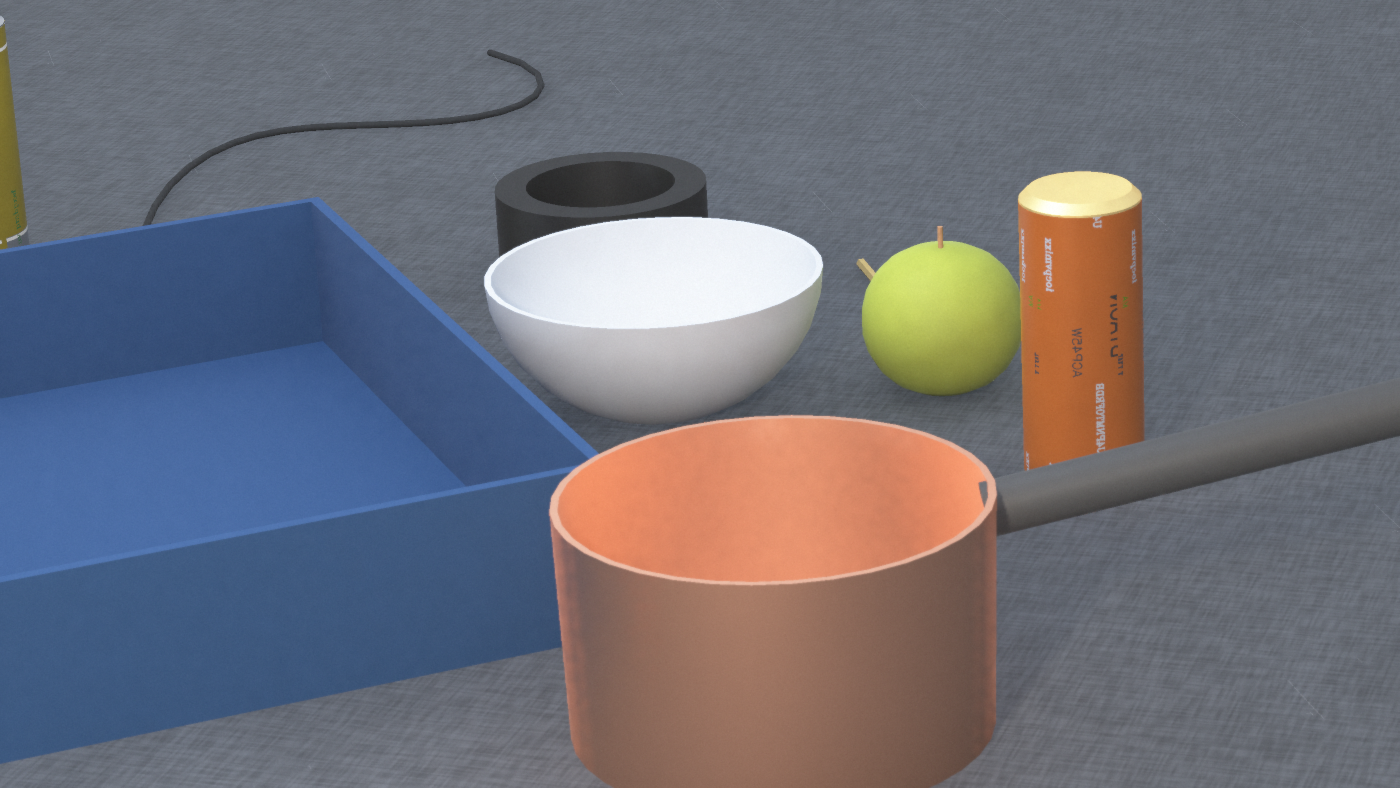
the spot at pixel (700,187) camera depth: 2.09 m
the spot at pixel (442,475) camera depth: 1.86 m
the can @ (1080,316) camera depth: 1.78 m
